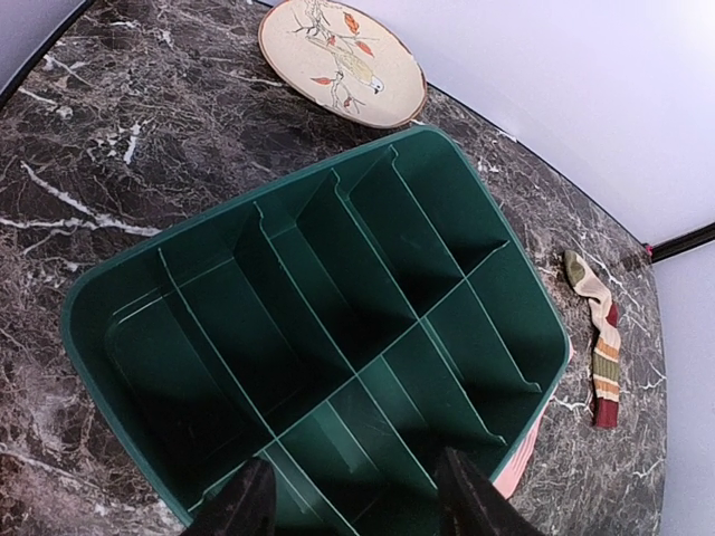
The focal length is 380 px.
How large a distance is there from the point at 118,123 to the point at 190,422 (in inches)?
9.26

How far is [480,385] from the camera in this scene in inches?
12.40

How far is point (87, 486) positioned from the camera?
0.18 metres

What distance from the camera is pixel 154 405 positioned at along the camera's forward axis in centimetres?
21.3

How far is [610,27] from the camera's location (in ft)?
1.08

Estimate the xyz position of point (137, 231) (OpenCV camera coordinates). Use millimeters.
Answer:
(-149, -27, 244)

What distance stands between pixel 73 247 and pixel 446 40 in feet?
1.52

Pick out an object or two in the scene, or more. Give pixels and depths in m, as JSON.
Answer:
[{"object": "green tray", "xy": [223, 219], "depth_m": 0.200}]

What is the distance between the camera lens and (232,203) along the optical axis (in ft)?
0.64

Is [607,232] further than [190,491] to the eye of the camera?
Yes

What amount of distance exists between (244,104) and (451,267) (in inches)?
9.04

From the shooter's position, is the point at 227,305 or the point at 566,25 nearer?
the point at 227,305

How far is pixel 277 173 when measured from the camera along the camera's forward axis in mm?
311

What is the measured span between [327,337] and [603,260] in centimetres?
57.0

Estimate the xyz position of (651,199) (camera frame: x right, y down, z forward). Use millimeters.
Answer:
(615, -141, 597)

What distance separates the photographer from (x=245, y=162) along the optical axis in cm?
30.0

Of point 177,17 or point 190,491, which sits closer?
point 190,491

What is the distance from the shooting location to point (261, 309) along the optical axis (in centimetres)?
26.7
